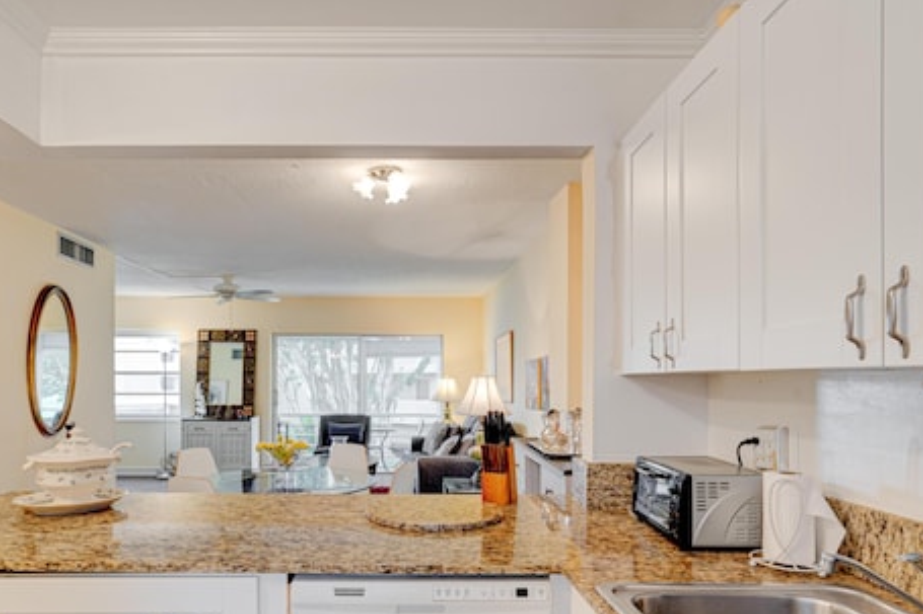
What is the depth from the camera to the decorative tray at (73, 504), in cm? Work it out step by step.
Edges: (12, 504), (119, 501)
Real size across the view: about 34.4 cm
Size in the image = sqrt((119 - 12)^2 + (504 - 501)^2) = 107 px
Focal length: about 600 px
Depth = focal length * real size / size in the image = 600 * 34.4 / 107 = 192.9 cm
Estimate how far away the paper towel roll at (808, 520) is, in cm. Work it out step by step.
Edges: (801, 473), (801, 569)
Real size across the view: about 21.9 cm
Size in the image = 569 - 473 = 96 px
Depth = focal length * real size / size in the image = 600 * 21.9 / 96 = 136.9 cm
